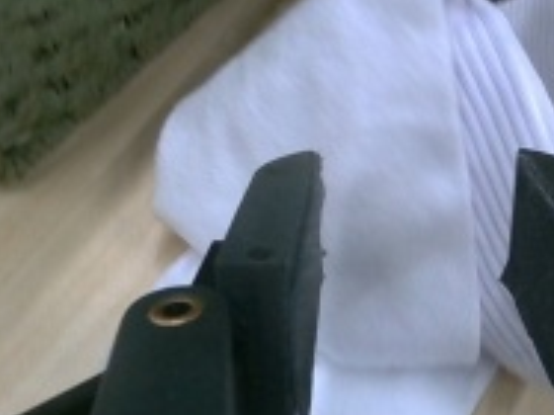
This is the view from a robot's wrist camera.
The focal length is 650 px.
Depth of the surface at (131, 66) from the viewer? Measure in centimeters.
20.6

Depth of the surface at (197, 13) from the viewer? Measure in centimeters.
22.4

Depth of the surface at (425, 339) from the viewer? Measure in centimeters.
15.0

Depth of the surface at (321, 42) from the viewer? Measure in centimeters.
14.2

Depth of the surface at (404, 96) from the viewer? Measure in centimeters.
13.3

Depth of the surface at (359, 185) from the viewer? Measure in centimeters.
14.4

